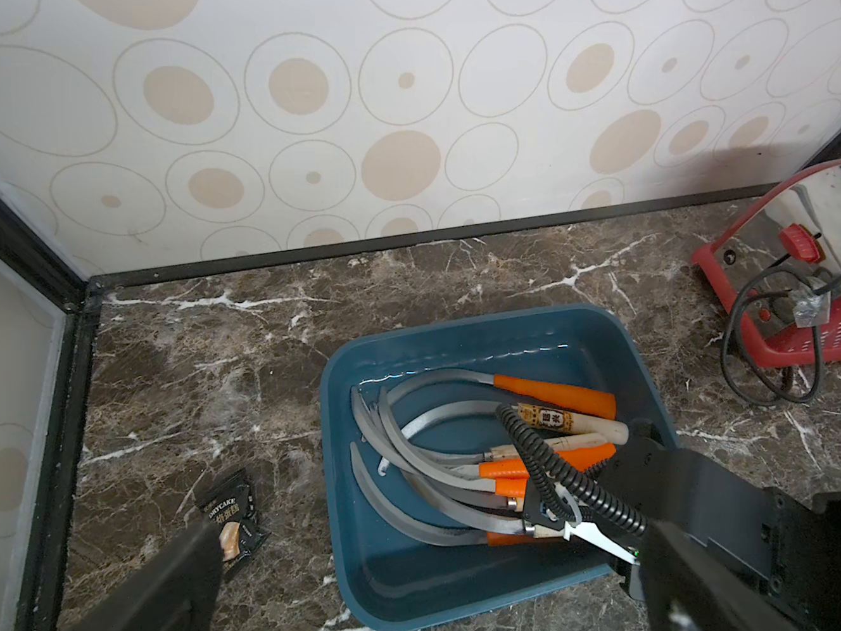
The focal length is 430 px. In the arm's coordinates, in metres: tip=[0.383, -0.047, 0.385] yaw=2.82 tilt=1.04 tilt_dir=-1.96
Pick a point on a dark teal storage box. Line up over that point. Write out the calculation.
Dark teal storage box: at (422, 569)
Spot straight below the gripper: (394, 581)
Offset right in the picture ≈ 0.027 m
Offset up in the picture ≈ 0.009 m
Picture right, in the arm's axes = (cos(yaw), sin(yaw)) = (cos(2.82), sin(2.82)) = (-0.949, 0.316)
Picture up, in the arm's axes = (-sin(yaw), cos(yaw)) = (-0.316, -0.949)
Move = offset right * picture right + offset up * picture up = 0.027 * (-0.949, 0.316) + 0.009 * (-0.316, -0.949) = (-0.028, 0.000) m
Goal = tip + move = (0.383, -0.047) + (-0.028, 0.000) = (0.355, -0.047) m
Distance to move = sqrt((-0.028)^2 + 0.000^2) = 0.028 m
Lined up to begin with (within 0.02 m)? 0.028 >= 0.02, so no
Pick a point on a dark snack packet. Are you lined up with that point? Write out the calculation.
Dark snack packet: at (231, 518)
Spot straight below the gripper: (394, 581)
Offset right in the picture ≈ -0.156 m
Offset up in the picture ≈ 0.048 m
Picture right, in the arm's axes = (cos(yaw), sin(yaw)) = (cos(2.82), sin(2.82)) = (-0.949, 0.316)
Picture up, in the arm's axes = (-sin(yaw), cos(yaw)) = (-0.316, -0.949)
Move = offset right * picture right + offset up * picture up = -0.156 * (-0.949, 0.316) + 0.048 * (-0.316, -0.949) = (0.133, -0.095) m
Goal = tip + move = (0.383, -0.047) + (0.133, -0.095) = (0.516, -0.142) m
Distance to move = sqrt(0.133^2 + (-0.095)^2) = 0.163 m
Lined up (within 0.02 m)? 0.163 >= 0.02, so no
